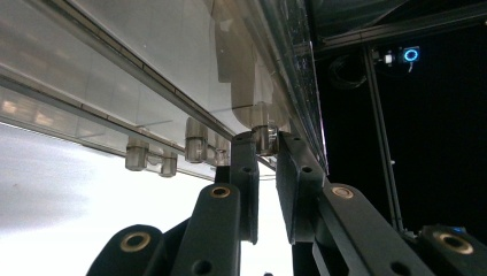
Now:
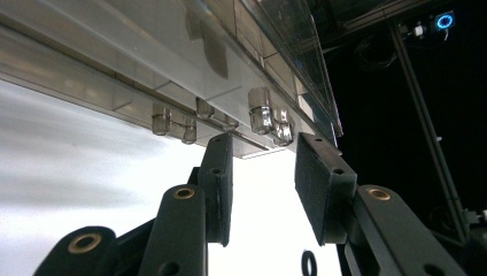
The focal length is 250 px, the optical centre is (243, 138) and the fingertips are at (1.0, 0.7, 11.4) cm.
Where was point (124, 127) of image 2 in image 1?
[89, 155]
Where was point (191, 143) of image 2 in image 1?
[169, 176]
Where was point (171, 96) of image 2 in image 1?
[154, 132]
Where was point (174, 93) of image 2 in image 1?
[158, 130]
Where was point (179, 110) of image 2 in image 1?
[160, 144]
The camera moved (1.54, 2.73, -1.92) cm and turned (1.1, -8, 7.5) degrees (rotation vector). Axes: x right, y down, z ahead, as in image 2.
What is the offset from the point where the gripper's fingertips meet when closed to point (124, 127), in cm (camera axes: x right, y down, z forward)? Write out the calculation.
In image 1: (89, 155)
Lens distortion: small
Without the rotation = (89, 155) rotated by (-1.1, 8, -7.5) degrees = (137, 175)
Parallax in y = 175 - 127 = 48 px
Pixels from centre = 175 - 138 = 37 px
Depth = (focal length × move down - pixels from centre × move ahead) / parallax = (250 × 2.73 - 37 × (-1.92)) / 48 = (682.5 - (-71.04)) / 48 = 753.54 / 48 = 15.7 cm
Right of the camera = (x - centre x) × depth / focal length = (124 - 243) × 15.7 / 250 = -7.5 cm
Down from the camera = (y - centre y) × depth / focal length = (127 - 138) × 15.7 / 250 = -0.7 cm
Offset = (right, down, depth) - fingertips = (-7.5, -0.7, 15.7) - (1.0, 0.7, 11.4) = (-8.5, -1.4, 4.3) cm
Between the fingers? no
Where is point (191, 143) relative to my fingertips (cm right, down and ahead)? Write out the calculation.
In image 1: (169, 176)
Lens distortion: small
Without the rotation = (169, 176) rotated by (-1.1, 8, -7.5) degrees = (211, 187)
Parallax in y = 187 - 143 = 44 px
Pixels from centre = 187 - 138 = 49 px
Depth = (focal length × move down - pixels from centre × move ahead) / parallax = (250 × 2.73 - 49 × (-1.92)) / 44 = (682.5 - (-94.08)) / 44 = 776.58 / 44 = 17.6 cm
Right of the camera = (x - centre x) × depth / focal length = (191 - 243) × 17.6 / 250 = -3.7 cm
Down from the camera = (y - centre y) × depth / focal length = (143 - 138) × 17.6 / 250 = 0.4 cm
Offset = (right, down, depth) - fingertips = (-3.7, 0.4, 17.6) - (1.0, 0.7, 11.4) = (-4.7, -0.3, 6.2) cm
Between the fingers? no
